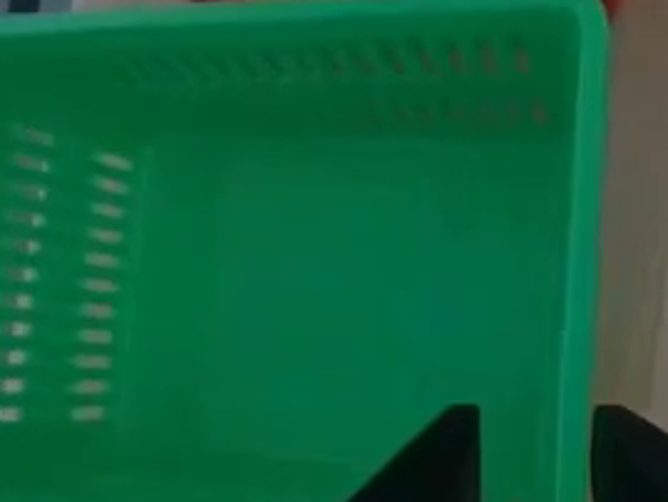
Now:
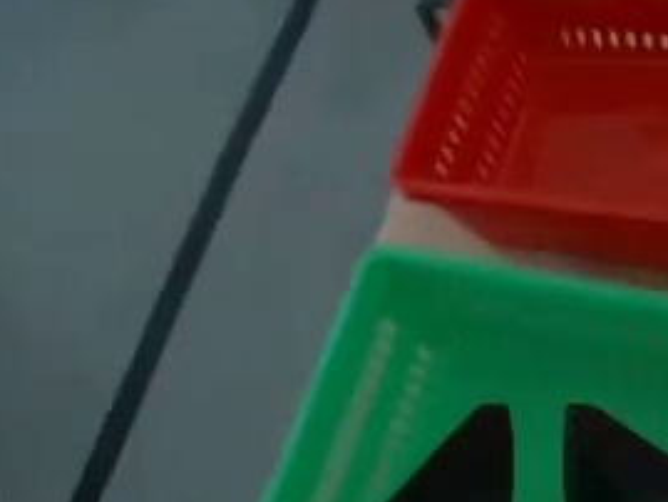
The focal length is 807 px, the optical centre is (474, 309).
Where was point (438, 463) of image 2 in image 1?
on the gripper
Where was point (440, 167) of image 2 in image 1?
out of view
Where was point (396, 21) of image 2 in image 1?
out of view
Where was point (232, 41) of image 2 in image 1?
out of view
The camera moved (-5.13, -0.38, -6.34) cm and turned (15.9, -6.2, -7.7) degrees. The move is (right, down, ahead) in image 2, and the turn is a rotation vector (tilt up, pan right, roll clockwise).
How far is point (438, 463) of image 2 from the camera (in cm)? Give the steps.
In image 1: it moves with the camera, so can't triangulate
Estimated depth ≈ 8.4 cm
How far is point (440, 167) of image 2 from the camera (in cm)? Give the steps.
In image 1: out of view, so can't triangulate
Estimated depth ≈ 30.5 cm
